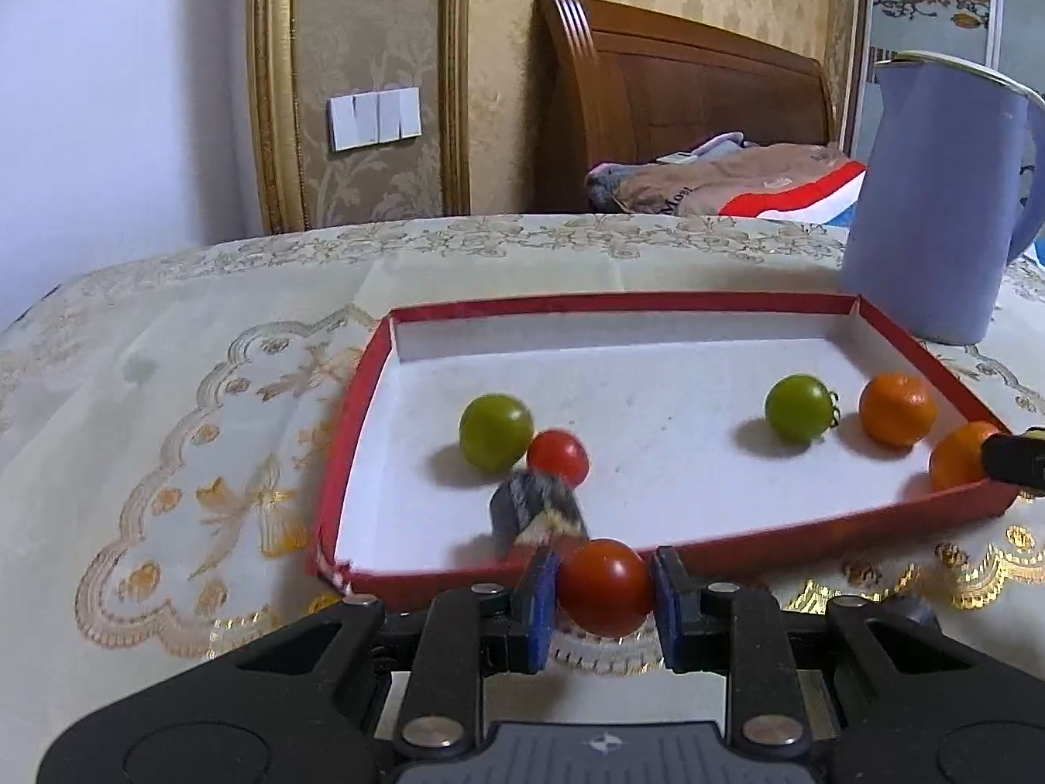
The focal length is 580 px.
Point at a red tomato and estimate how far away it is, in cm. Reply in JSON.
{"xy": [603, 579], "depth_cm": 13.5}
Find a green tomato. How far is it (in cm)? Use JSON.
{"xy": [495, 425], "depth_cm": 24.7}
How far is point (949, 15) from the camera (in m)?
2.342
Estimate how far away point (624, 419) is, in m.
0.303
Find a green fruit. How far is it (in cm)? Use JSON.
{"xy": [801, 407], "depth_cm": 27.7}
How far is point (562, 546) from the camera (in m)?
0.190
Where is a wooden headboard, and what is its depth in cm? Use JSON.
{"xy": [637, 86], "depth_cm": 123.1}
